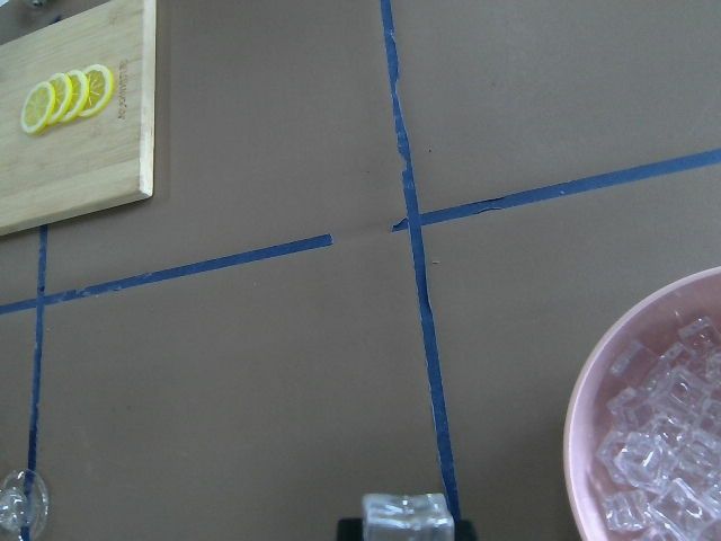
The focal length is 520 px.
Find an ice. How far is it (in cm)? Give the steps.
Position in the image: (624, 507)
Endpoints: (605, 514), (646, 509)
Apparent span = sqrt((646 - 605)**2 + (514 - 509)**2) = 41 px
Actual span ~ 2.2 cm
Depth = focal length * actual span / apparent span = 520 * 2.2 / 41 = 27.9 cm
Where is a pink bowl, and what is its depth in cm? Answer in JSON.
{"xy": [692, 298], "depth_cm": 28.3}
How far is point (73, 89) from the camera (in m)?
0.55
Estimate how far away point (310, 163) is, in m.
0.47
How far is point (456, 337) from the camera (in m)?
0.39
